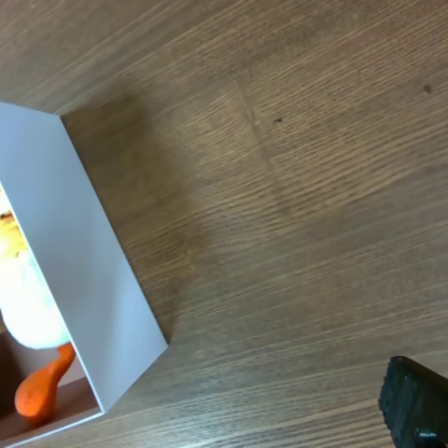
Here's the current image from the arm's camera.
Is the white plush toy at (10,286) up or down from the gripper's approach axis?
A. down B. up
A
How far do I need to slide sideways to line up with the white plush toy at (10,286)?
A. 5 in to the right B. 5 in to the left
B
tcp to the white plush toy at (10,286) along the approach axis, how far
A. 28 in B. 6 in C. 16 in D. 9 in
B
